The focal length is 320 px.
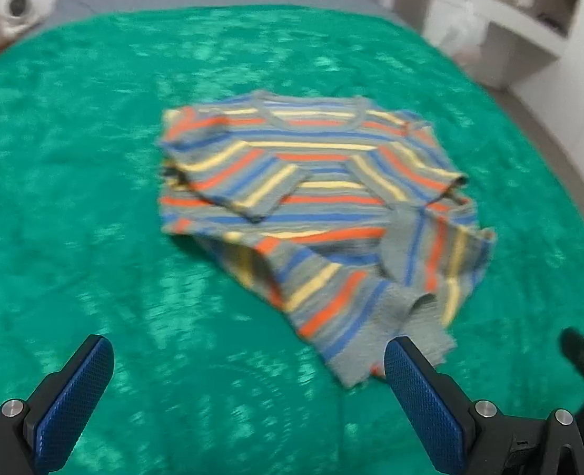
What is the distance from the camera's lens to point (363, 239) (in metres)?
0.317

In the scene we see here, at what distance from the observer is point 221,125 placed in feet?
1.284

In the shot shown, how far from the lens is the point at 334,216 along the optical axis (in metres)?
0.332

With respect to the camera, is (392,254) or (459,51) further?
(459,51)

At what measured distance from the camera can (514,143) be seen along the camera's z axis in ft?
1.688

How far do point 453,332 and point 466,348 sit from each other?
22 mm

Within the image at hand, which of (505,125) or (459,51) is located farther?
(459,51)

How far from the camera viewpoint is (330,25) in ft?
2.554

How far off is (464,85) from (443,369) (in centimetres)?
66.7

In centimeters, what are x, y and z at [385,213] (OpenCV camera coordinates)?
(10.2, -2.6, 34.5)

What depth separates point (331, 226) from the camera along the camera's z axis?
0.323 m

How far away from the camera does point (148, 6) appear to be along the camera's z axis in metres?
0.904

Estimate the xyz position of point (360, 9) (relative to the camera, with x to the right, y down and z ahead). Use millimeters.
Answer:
(298, -871, 1008)

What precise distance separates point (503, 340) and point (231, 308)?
0.286 m

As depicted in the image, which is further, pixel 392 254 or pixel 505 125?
pixel 505 125

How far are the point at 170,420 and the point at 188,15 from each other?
102.6cm

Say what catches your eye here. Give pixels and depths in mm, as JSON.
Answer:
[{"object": "green blanket", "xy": [41, 190], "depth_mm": 317}]

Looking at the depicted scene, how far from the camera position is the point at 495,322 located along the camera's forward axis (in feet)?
0.959
